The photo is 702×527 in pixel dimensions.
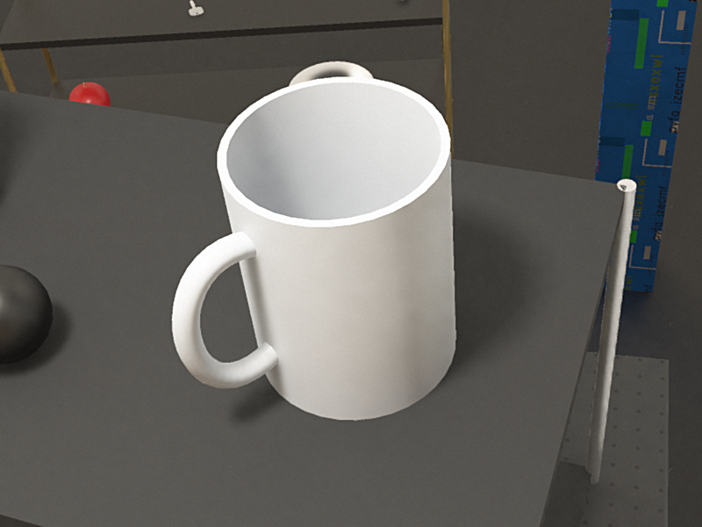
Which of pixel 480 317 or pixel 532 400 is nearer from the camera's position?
pixel 532 400

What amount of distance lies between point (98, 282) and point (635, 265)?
163.7cm

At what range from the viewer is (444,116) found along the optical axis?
5.989 ft

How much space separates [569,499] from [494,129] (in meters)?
1.827

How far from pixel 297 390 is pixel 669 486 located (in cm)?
146.3

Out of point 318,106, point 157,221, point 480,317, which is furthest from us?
point 157,221

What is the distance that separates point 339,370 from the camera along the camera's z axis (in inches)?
16.59

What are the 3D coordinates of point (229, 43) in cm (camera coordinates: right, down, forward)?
(-30.7, -55.4, 277.6)

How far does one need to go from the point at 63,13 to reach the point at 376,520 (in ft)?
5.019

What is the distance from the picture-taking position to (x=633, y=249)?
1.991m

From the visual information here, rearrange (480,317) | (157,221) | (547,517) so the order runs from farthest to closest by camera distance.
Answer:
(547,517), (157,221), (480,317)

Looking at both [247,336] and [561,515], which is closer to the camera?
[247,336]

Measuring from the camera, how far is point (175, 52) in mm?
2769

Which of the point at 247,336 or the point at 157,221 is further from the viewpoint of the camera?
the point at 157,221

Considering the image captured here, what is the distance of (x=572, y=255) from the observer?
0.498 m

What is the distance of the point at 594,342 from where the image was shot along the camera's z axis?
1991 millimetres

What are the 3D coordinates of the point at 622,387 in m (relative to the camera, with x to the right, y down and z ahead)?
(0.185, 0.085, 0.750)

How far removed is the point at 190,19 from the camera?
173.0cm

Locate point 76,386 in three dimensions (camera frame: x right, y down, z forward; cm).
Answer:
(-11.7, 5.2, 46.8)

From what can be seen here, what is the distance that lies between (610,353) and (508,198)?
133 mm

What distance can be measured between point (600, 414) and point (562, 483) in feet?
0.215

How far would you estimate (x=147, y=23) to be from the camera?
5.689ft

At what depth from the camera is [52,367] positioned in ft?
1.565
